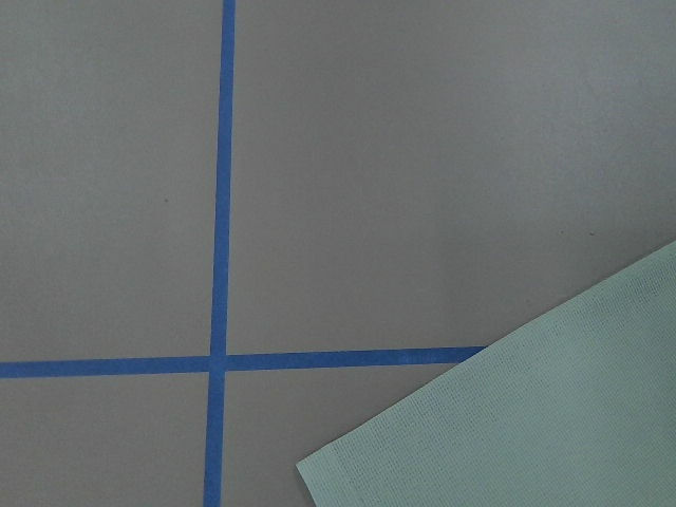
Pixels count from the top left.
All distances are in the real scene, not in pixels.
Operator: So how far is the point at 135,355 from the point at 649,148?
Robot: 0.392 m
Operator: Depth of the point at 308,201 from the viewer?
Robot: 0.345 m
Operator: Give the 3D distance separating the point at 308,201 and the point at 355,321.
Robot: 0.090 m
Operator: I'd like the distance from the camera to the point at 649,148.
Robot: 0.366 m
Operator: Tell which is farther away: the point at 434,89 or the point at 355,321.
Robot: the point at 434,89
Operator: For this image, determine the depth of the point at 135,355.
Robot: 0.311 m
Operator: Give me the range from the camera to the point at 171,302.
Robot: 0.321 m
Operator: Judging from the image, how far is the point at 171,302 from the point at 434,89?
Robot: 0.246 m
